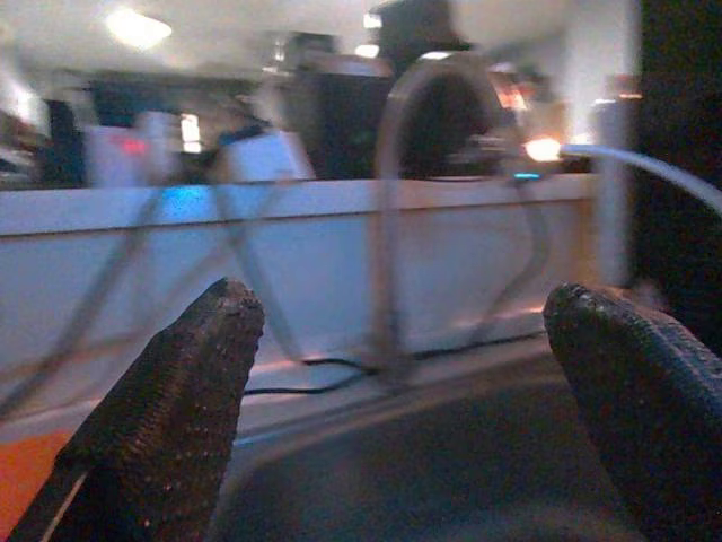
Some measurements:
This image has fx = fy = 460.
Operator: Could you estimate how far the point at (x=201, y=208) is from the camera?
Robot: 44.1 centimetres
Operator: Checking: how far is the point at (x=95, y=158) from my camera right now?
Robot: 45.1 centimetres
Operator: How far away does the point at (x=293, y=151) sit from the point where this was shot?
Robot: 45.1 centimetres
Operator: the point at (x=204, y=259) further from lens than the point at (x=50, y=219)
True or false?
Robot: true
